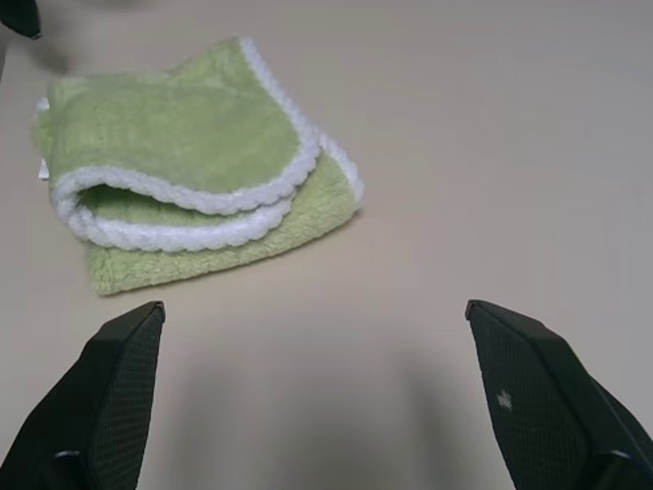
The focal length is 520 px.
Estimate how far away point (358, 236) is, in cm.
24.3
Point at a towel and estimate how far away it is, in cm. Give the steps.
Pixel: (191, 170)
Endpoints: (50, 196), (321, 132)
Apparent size = √((321 − 50)² + (196 − 132)²) = 278 px
Physical size ≈ 12.3 cm
Distance = focal length × physical size / apparent size = 520 × 12.3 / 278 = 23.0 cm
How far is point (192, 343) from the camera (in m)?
0.206
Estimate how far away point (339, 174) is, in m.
0.239
